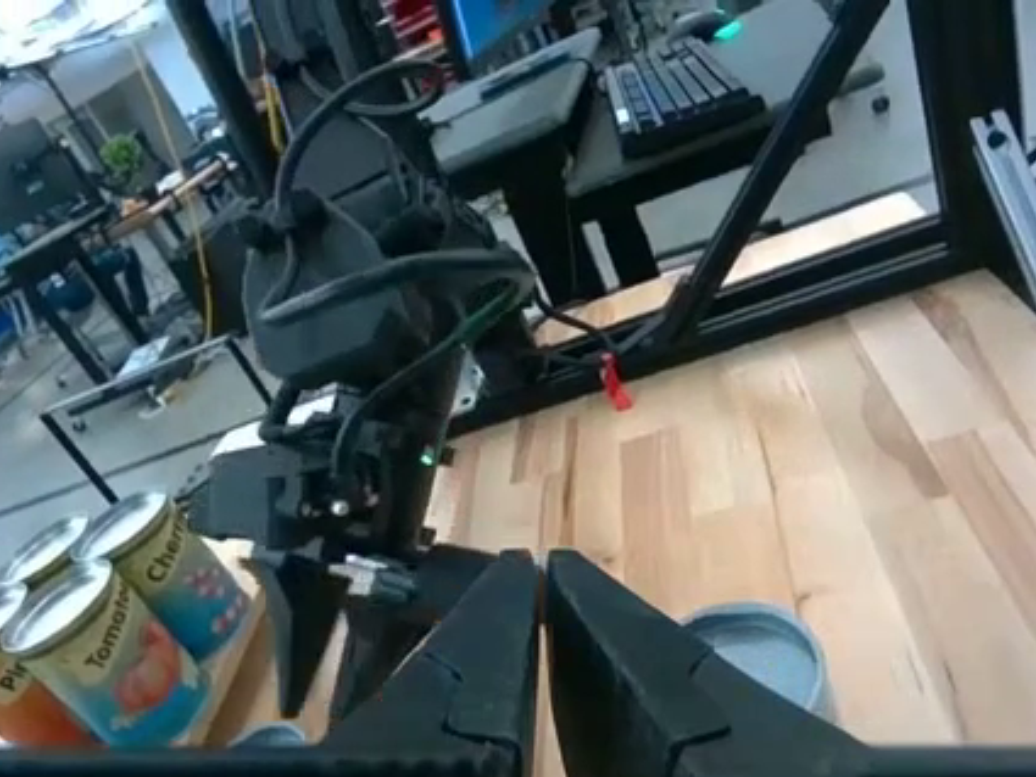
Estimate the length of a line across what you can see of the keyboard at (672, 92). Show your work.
Physical size ≈ 13.6 cm
Endpoints: (615, 113), (727, 73)
Apparent size = √((727 - 615)² + (113 - 73)²) = 119 px
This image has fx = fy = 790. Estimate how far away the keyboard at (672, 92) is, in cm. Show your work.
Distance = focal length · physical size / apparent size = 790 · 13.6 / 119 = 90.3 cm
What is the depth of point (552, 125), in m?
0.917
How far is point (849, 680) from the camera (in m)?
0.354
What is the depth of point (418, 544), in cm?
36.2
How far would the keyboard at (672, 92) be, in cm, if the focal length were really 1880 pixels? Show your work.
Distance = focal length · physical size / apparent size = 1880 · 13.6 / 119 = 214.9 cm
